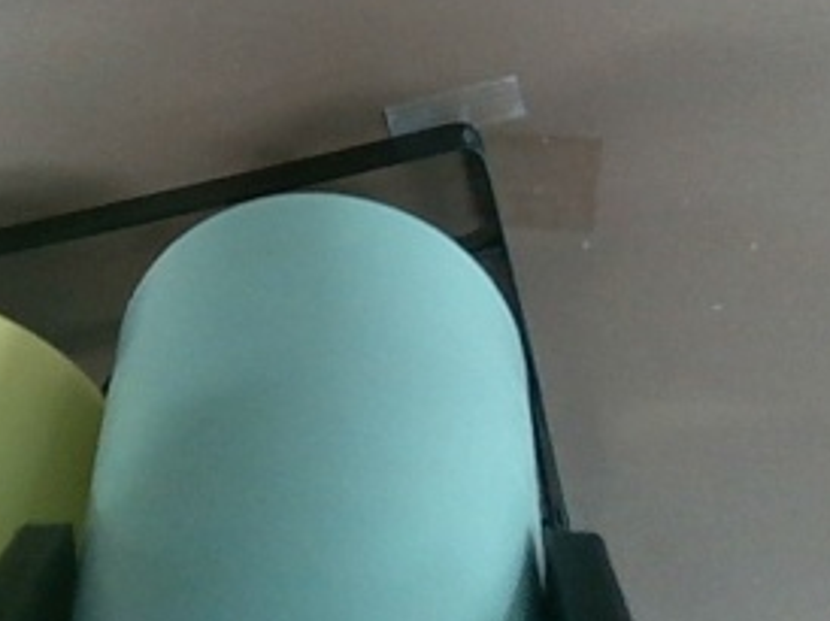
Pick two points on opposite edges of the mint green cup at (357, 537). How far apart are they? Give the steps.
Real size ≈ 5.6 cm
Edge pixels: (86, 537), (540, 537)
Size in the image = 540 - 86 = 454 px
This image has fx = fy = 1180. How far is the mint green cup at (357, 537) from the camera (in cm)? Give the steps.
Depth = focal length · real size / size in the image = 1180 · 5.6 / 454 = 14.6 cm
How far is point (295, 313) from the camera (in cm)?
16.2
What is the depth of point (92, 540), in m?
0.147
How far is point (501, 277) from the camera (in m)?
0.275
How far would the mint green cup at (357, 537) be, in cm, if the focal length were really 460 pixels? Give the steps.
Depth = focal length · real size / size in the image = 460 · 5.6 / 454 = 5.7 cm
